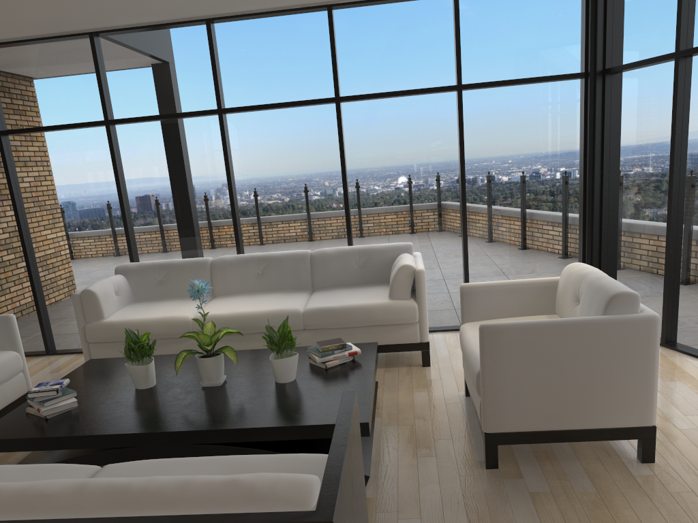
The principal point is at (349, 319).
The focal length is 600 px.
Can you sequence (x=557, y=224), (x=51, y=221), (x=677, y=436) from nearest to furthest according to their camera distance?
1. (x=677, y=436)
2. (x=557, y=224)
3. (x=51, y=221)

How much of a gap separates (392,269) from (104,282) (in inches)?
89.9

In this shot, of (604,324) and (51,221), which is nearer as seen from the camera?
(604,324)

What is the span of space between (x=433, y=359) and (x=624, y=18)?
9.45 feet

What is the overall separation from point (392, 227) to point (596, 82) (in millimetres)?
1929

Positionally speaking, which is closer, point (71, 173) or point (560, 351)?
point (560, 351)

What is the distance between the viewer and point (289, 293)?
490 centimetres

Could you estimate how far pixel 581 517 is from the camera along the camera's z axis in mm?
2552

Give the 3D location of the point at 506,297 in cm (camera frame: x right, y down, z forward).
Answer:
(97, -13, 370)

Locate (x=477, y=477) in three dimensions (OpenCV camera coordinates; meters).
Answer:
(0.63, 0.77, 2.94)

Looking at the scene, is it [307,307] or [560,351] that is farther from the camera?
[307,307]

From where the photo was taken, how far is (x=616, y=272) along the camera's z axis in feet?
16.1

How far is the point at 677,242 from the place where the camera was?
4.27 m

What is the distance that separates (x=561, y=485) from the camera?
2801 millimetres

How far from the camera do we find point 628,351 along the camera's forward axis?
9.13 ft

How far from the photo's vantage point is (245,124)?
5.07 meters

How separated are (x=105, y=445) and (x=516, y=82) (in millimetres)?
3980

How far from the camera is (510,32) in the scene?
186 inches

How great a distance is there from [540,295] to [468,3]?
254cm

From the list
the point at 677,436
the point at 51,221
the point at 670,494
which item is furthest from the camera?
the point at 51,221

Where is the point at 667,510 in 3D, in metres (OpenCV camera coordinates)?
(1.35, 0.81, 2.55)

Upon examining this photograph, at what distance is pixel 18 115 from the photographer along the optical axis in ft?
17.0

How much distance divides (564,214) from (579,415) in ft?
8.67
